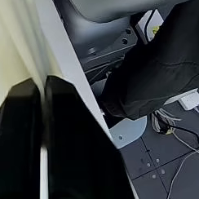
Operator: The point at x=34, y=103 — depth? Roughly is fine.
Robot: 7 centimetres.
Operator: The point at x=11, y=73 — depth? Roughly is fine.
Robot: 8 centimetres.
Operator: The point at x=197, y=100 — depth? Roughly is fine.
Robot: 103 centimetres.
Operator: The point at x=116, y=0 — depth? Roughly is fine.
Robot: 17 centimetres.
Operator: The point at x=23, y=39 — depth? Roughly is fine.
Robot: 8 centimetres.
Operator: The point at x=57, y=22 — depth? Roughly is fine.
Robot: 24 centimetres.
